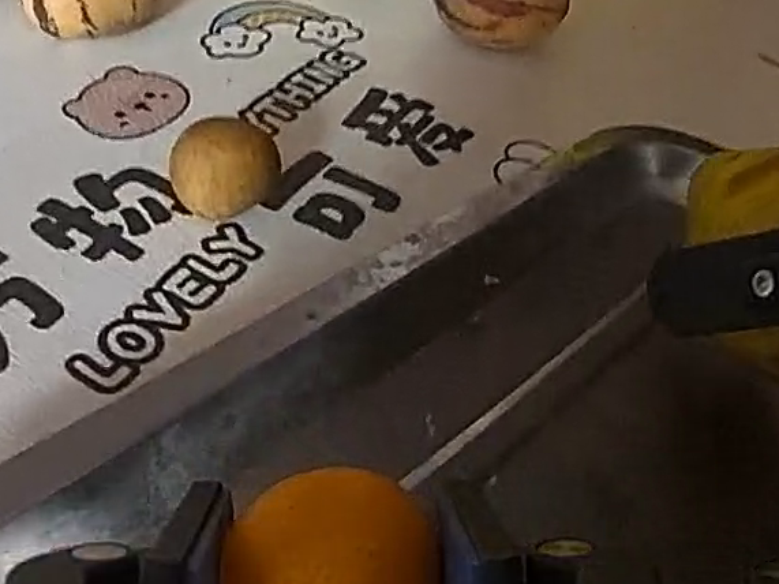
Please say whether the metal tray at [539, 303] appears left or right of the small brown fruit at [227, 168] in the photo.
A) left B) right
B

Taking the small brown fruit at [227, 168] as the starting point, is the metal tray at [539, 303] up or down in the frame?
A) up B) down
B

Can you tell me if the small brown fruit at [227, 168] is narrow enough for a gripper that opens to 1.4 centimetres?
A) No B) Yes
A

